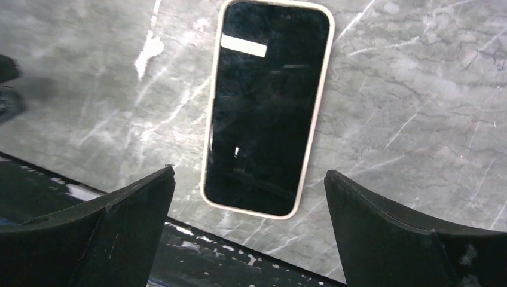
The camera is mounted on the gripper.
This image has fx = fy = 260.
How far must the jaws travel forward to reach the level of the phone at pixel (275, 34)?
Answer:
Only counting the approach direction, the phone is forward of the fingertip plane by 88 mm.
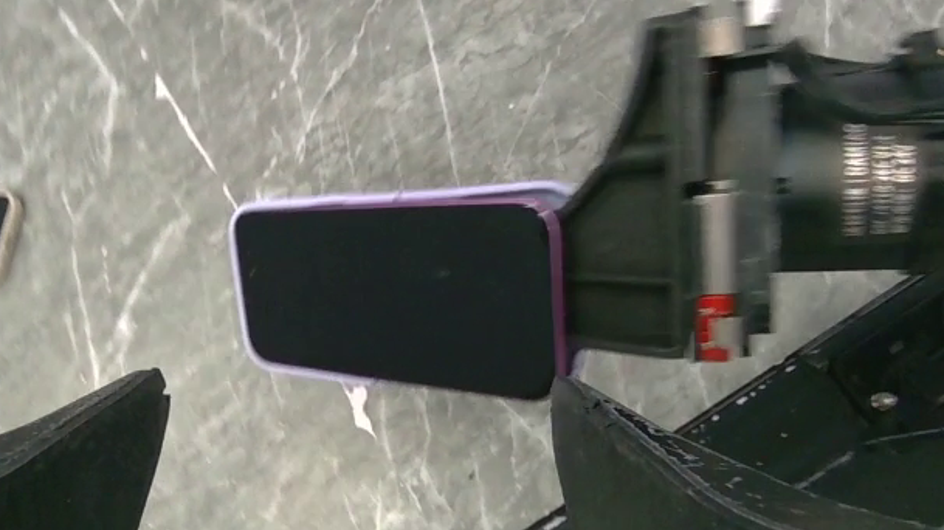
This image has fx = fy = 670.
How far must the jaws travel forward to reach the level of the lilac case at pixel (543, 194)?
Answer:
Only counting the approach direction, the lilac case at pixel (543, 194) is forward of the fingertip plane by 100 mm.
